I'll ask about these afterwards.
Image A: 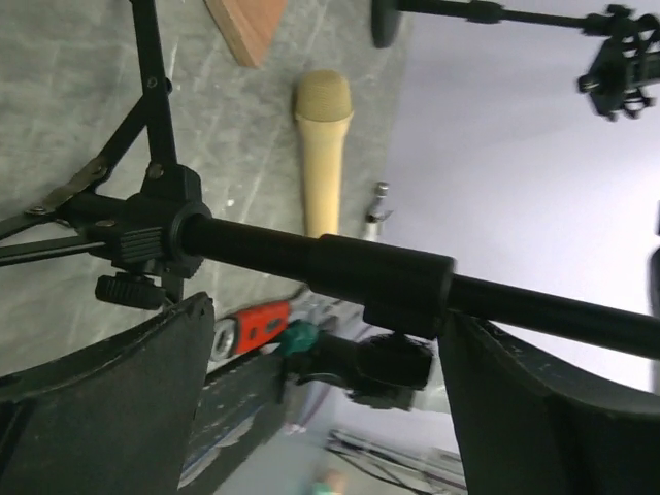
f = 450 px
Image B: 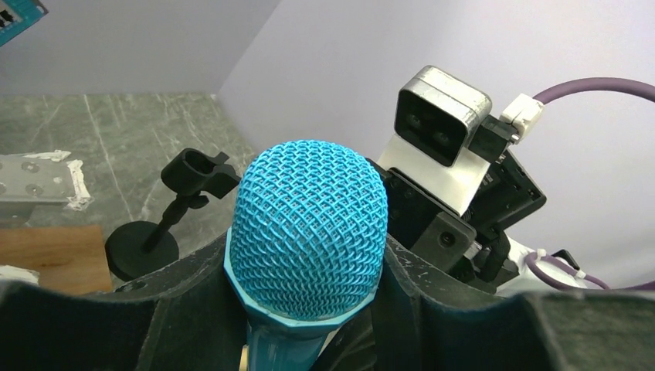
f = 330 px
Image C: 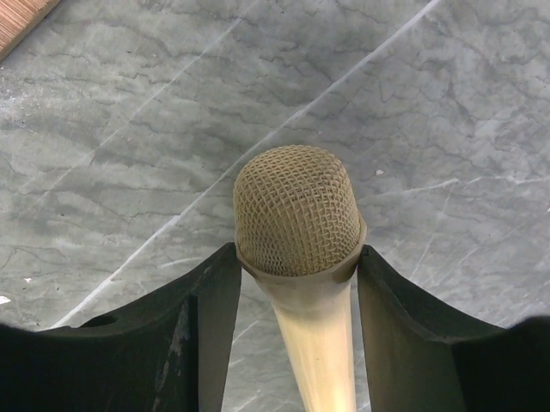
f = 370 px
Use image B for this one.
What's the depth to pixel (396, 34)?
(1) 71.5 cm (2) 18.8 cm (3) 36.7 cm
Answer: 1
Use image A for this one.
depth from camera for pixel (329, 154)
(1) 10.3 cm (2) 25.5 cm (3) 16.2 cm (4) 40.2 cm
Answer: 4
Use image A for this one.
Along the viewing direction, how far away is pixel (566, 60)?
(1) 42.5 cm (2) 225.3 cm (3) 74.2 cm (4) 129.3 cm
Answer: 3
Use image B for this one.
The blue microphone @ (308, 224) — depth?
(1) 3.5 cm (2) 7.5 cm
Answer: 2
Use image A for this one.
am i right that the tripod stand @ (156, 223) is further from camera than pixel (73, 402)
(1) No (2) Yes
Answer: 2
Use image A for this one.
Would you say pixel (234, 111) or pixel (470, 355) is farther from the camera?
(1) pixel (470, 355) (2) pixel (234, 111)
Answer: 2
